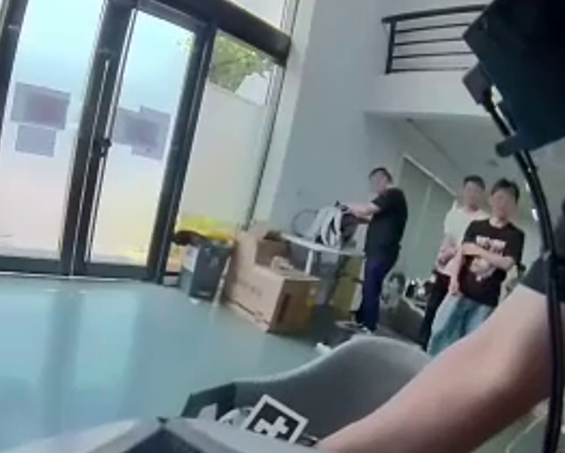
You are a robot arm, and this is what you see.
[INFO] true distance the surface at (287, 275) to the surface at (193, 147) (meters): 1.37
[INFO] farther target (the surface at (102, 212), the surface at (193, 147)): surface at (193, 147)
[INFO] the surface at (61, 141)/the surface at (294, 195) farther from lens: surface at (294, 195)
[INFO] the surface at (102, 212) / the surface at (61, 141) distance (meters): 0.66
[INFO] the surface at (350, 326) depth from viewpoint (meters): 3.19
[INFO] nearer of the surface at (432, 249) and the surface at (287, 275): surface at (287, 275)
